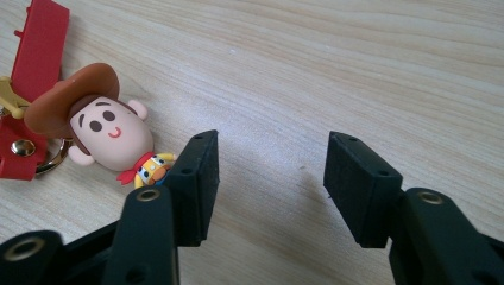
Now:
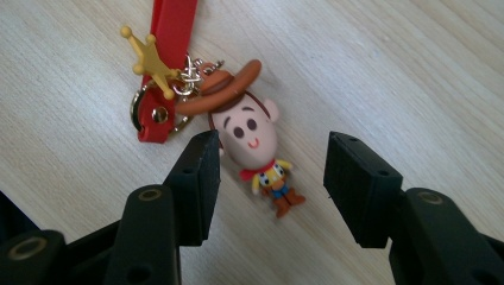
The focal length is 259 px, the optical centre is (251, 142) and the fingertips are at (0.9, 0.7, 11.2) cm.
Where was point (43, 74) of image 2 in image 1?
out of view
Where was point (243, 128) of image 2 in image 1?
[100, 120]
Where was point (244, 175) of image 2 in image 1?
[124, 177]
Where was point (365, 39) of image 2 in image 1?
[220, 44]
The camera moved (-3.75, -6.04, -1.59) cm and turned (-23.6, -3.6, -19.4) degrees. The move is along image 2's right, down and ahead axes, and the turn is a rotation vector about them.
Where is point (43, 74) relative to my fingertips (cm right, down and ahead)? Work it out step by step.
Same point in image 1: out of view, so can't triangulate
Depth ~ 12.8 cm
Right of the camera = (x - centre x) * depth / focal length = (43 - 251) * 12.8 / 259 = -10.3 cm
Down from the camera = (y - centre y) * depth / focal length = (74 - 142) * 12.8 / 259 = -3.4 cm
From the fingertips = (right, down, depth) - fingertips = (-10.3, -3.4, 12.8) - (0.9, 0.7, 11.2) = (-11.2, -4.1, 1.6) cm
Between the fingers? no
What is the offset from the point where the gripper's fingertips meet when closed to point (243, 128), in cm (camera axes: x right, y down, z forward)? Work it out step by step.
Same point in image 1: (100, 120)
Lens distortion: small
With the camera's turn undone = (100, 120) rotated by (23.6, 3.6, 19.4) degrees = (134, -50)
Shift in y = -50 - 128 = -178 px
Pixels from centre = -50 - 142 = -192 px
Depth = (focal length * move down - pixels from centre * move ahead) / shift = (259 * (-6.04) - (-192) * (-1.59)) / (-178) = (-1564.36 - 305.28) / (-178) = -1869.64 / (-178) = 10.5 cm
Right of the camera = (x - centre x) * depth / focal length = (243 - 251) * 10.5 / 259 = -0.3 cm
Down from the camera = (y - centre y) * depth / focal length = (128 - 142) * 10.5 / 259 = -0.6 cm
From the fingertips = (right, down, depth) - fingertips = (-0.3, -0.6, 10.5) - (0.9, 0.7, 11.2) = (-1.2, -1.3, -0.7) cm
Between the fingers? maybe
